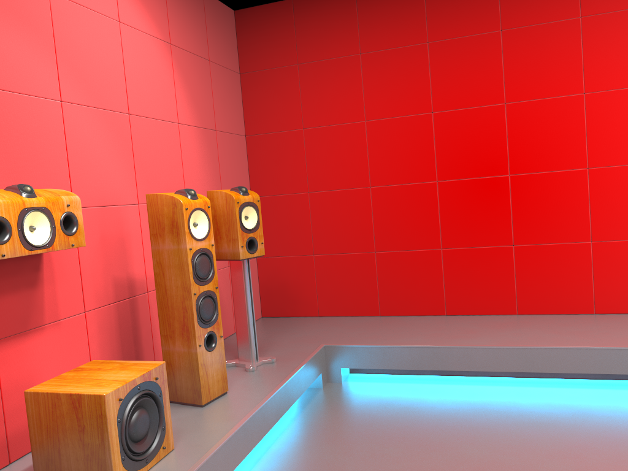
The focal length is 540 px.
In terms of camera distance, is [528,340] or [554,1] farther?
[554,1]

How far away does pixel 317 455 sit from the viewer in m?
2.55

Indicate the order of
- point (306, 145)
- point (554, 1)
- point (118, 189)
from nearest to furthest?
point (118, 189)
point (554, 1)
point (306, 145)

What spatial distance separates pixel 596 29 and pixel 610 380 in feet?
7.37

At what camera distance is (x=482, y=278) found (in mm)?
3950

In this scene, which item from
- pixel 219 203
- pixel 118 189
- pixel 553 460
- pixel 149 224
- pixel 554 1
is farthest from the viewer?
pixel 554 1

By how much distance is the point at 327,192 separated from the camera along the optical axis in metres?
4.26

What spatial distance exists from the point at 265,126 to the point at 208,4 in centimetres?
98

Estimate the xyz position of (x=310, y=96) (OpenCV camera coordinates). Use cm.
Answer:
(-3, -108, 422)

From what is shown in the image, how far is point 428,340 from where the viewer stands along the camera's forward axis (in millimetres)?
3432

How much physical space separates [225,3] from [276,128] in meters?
1.03

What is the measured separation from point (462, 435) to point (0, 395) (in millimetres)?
2047

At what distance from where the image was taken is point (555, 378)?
329cm

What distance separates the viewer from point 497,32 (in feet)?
12.4

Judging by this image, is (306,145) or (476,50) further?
(306,145)

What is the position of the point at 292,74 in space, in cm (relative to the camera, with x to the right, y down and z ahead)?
(-17, -126, 426)

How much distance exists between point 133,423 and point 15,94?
57.1 inches

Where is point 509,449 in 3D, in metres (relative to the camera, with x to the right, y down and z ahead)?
(0.89, 0.97, 2.47)

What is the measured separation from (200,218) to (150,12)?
1.45 meters

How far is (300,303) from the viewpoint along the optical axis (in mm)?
4413

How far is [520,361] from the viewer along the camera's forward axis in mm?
3155

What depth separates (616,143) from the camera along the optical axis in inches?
142

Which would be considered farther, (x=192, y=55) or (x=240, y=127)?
(x=240, y=127)
